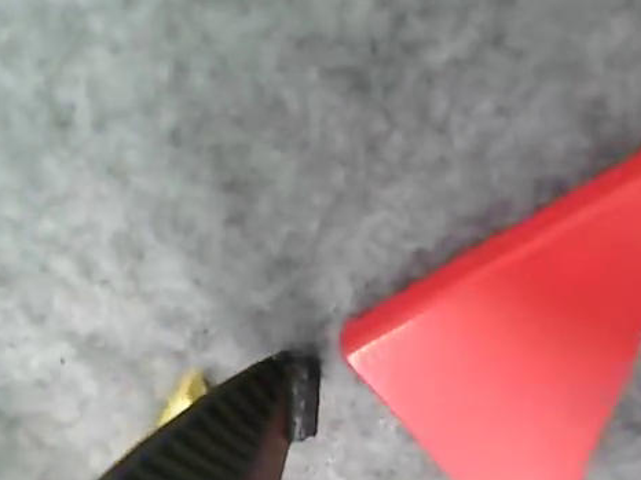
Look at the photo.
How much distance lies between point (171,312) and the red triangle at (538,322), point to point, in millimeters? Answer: Approx. 66mm
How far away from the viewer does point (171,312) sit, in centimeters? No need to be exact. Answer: Approx. 12cm
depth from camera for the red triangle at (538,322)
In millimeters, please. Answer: Approx. 108mm
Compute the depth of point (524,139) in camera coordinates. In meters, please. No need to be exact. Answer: Approx. 0.10m
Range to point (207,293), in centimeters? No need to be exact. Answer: Approx. 11cm
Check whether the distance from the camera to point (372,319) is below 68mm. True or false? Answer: False
